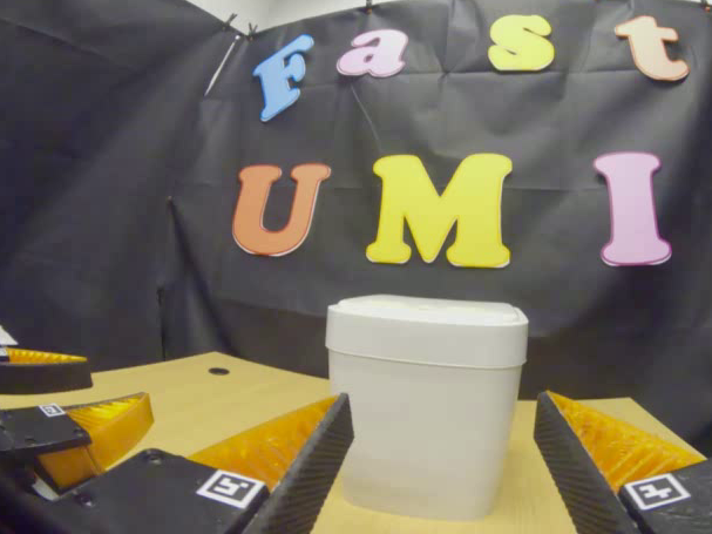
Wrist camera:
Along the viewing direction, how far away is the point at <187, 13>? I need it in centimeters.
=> 110.3 cm
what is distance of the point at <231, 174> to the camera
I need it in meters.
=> 1.171 m
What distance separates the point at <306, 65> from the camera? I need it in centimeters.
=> 114.1 cm
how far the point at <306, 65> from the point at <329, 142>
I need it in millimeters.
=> 414 mm
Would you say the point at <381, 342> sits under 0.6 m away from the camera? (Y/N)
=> Y
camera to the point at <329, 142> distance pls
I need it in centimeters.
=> 104.6 cm
